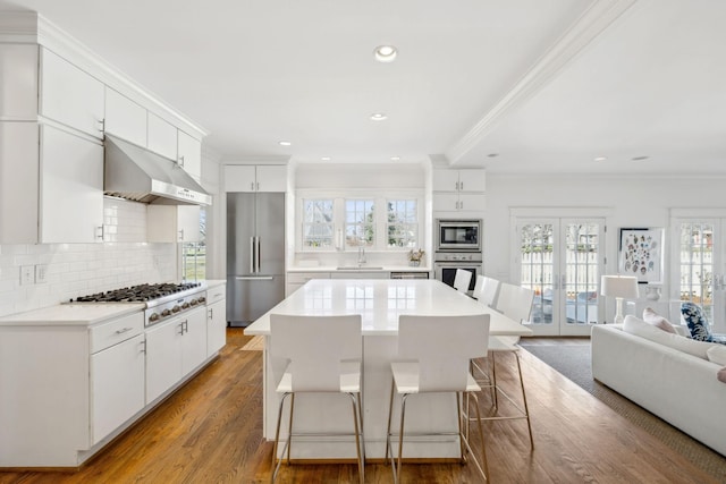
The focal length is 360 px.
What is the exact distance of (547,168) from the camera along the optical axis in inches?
205

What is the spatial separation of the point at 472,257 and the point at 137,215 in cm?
414

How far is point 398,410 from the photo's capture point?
2.12m

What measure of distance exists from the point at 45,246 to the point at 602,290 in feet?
17.6

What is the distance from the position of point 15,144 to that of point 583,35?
332 centimetres

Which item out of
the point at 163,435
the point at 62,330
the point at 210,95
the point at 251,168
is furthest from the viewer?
the point at 251,168

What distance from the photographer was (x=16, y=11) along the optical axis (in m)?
2.02

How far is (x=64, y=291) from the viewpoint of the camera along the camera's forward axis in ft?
8.40

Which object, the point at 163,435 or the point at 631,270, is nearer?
the point at 163,435

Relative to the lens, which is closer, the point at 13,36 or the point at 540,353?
the point at 13,36

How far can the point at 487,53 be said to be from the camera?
238 centimetres

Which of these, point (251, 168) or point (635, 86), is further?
point (251, 168)

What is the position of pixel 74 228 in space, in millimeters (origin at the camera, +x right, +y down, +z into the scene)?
(-1901, -90, 2357)

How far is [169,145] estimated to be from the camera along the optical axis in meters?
3.44

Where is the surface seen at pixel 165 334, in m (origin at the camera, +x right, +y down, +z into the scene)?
(-1.55, 0.73, 2.80)

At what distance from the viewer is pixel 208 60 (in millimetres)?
2508

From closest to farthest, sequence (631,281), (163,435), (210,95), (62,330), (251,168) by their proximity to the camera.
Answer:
(62,330), (163,435), (210,95), (631,281), (251,168)

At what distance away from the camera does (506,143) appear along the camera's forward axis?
3938 mm

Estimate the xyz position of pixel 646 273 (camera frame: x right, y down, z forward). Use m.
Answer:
(4.36, 0.49, 5.52)

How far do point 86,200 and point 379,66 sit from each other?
2234mm

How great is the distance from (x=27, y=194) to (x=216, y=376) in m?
2.18

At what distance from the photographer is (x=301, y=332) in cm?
168

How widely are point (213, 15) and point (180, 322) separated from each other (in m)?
2.31
